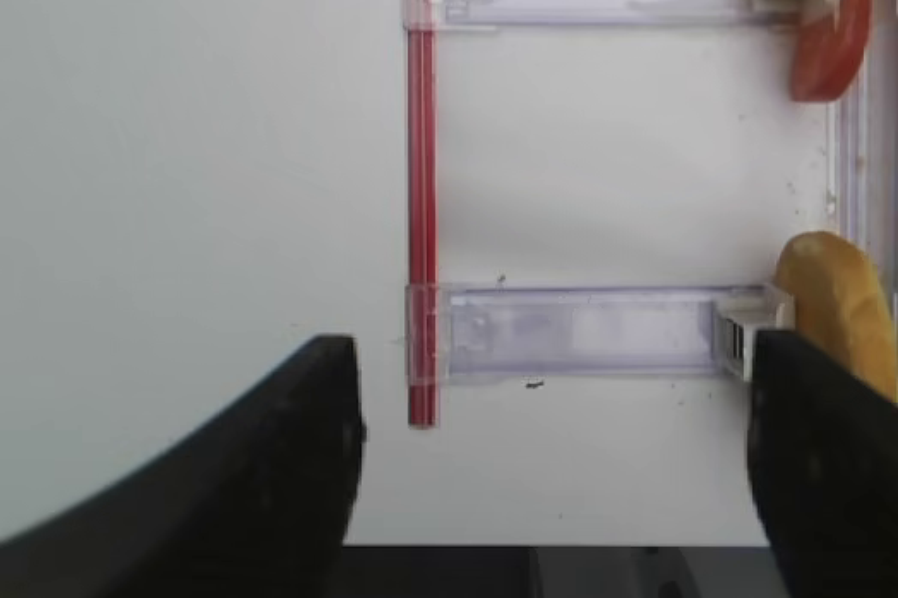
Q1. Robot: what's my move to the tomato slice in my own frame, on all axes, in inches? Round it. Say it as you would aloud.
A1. Four inches right, then one inch up, then seven inches forward

